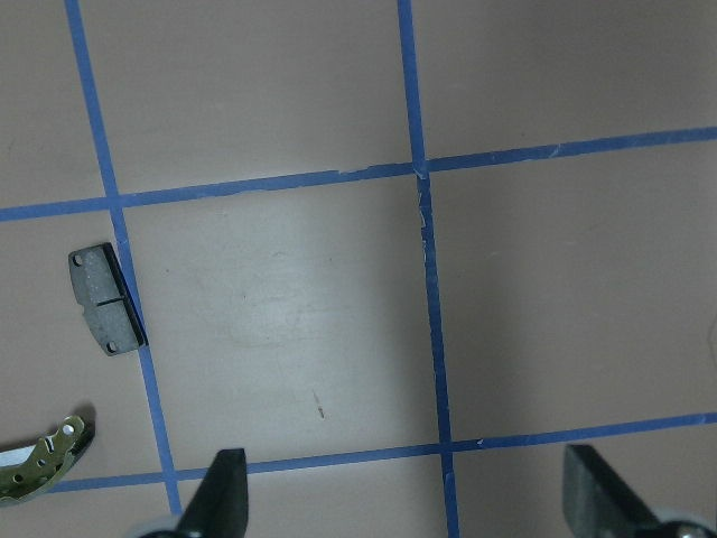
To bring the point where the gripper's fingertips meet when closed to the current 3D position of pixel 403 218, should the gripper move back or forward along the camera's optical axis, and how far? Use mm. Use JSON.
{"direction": "forward", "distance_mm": 247}

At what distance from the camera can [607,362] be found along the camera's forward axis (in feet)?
1.418

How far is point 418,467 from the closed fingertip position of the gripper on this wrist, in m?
0.314

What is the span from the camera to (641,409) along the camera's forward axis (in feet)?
1.446

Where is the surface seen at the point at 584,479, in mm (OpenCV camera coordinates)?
(56, 53, 131)

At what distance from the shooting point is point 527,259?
415 mm

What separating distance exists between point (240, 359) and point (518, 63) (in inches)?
12.49

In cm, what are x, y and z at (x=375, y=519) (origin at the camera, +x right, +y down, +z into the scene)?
(1.3, 22.0, 46.1)

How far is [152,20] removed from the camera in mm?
378

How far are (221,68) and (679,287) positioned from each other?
398 millimetres

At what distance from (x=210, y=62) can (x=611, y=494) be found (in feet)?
1.236

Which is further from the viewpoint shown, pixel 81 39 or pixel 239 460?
pixel 81 39

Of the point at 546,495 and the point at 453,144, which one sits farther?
the point at 546,495

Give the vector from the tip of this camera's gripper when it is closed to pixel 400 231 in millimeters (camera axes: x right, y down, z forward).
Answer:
(18, -89, 250)

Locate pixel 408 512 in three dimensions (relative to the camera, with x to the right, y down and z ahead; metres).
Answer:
(0.041, 0.214, 0.459)

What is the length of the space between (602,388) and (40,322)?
1.536 feet

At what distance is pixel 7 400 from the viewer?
0.437m

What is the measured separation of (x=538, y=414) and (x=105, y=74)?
1.433 feet

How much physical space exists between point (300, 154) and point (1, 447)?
36.2 centimetres

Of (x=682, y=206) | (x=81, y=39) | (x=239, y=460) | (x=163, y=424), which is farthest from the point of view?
(x=163, y=424)

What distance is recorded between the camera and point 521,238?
411 millimetres

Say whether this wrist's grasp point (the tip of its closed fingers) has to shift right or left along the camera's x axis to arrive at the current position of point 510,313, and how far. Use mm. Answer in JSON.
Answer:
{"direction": "right", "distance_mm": 109}

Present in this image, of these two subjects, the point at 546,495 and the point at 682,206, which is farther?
the point at 546,495

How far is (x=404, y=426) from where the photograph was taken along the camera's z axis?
44.3 cm

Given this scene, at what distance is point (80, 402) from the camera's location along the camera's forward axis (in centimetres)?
43.8

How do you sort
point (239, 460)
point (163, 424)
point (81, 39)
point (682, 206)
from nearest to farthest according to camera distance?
point (239, 460) < point (81, 39) < point (682, 206) < point (163, 424)

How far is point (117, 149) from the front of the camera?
0.397 meters
